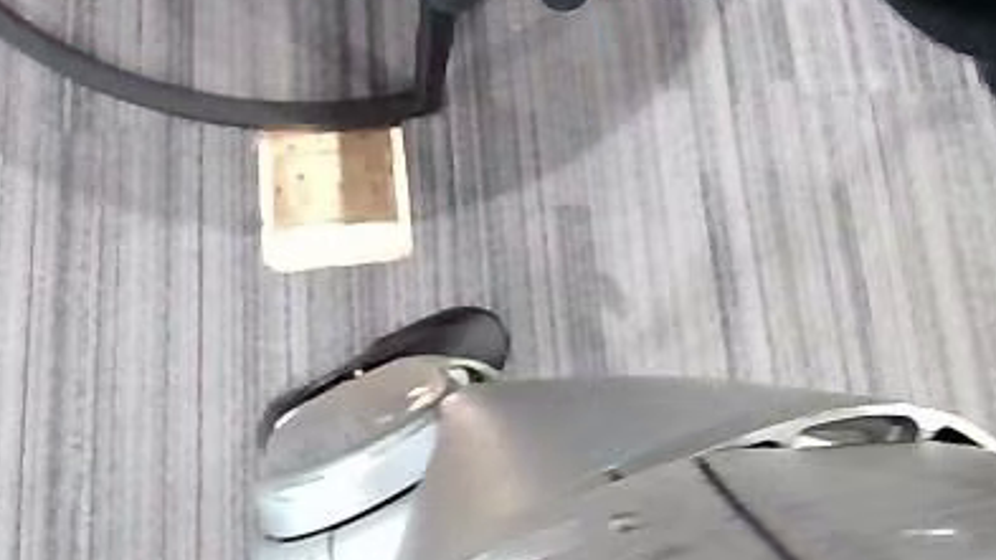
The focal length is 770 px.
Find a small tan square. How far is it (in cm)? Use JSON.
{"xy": [338, 193], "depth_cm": 58.6}
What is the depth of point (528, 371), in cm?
58.2
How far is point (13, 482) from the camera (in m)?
0.521
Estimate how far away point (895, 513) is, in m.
0.119
